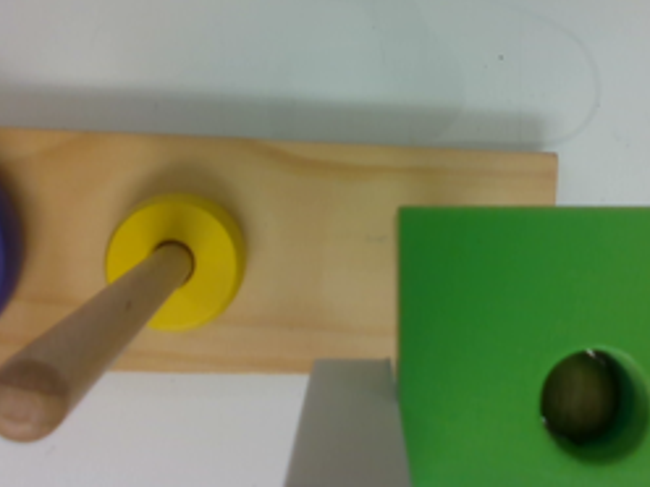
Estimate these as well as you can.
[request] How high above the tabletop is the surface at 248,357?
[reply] It's 20 millimetres up.
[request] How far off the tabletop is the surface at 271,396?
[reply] Its height is 0 millimetres.
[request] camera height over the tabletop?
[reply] The camera is at 315 millimetres.
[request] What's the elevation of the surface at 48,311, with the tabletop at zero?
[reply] Its height is 20 millimetres.
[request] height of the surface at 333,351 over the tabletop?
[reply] Its height is 21 millimetres.
